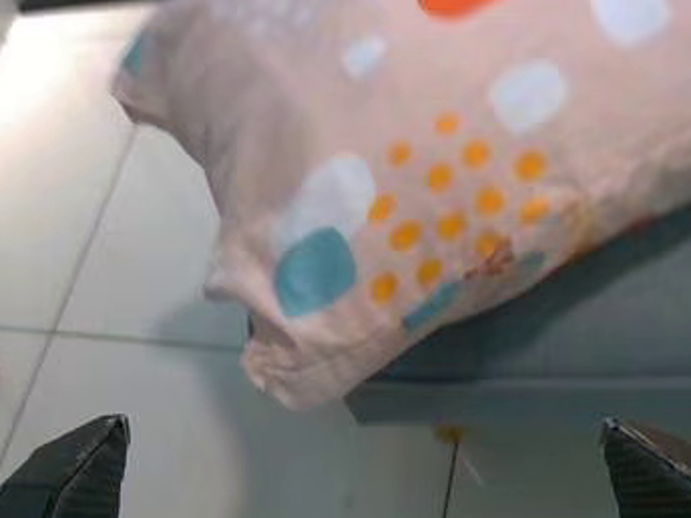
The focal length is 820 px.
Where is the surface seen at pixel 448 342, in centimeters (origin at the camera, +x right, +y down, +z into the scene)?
(6.4, 5.3, 51.0)

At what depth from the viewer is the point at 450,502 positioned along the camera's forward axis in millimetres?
864

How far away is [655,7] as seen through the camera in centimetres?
46.2

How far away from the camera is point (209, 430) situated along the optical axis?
98.8 cm

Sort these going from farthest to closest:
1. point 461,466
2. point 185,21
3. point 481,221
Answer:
point 461,466 > point 185,21 > point 481,221

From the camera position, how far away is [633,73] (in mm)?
452

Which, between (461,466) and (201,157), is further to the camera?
(461,466)

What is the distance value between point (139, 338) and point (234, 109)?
2.077ft

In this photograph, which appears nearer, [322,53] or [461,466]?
[322,53]

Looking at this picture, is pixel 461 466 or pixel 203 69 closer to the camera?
pixel 203 69

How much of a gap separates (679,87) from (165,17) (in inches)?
14.86

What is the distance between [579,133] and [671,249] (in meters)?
0.103

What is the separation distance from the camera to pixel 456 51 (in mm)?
469

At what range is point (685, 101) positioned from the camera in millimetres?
450

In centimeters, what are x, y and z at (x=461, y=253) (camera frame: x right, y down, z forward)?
(6.0, -0.2, 43.3)

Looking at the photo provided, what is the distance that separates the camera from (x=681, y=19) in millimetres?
459

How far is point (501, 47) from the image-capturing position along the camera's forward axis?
465 mm

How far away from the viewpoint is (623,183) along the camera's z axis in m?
0.445

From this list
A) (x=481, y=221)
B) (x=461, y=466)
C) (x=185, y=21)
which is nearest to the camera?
(x=481, y=221)

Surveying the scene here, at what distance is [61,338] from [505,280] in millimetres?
856

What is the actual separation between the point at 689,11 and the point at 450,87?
133 millimetres

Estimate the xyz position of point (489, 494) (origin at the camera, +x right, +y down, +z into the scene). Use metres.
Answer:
(0.154, 0.253, 0.860)

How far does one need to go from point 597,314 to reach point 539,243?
3.00 inches
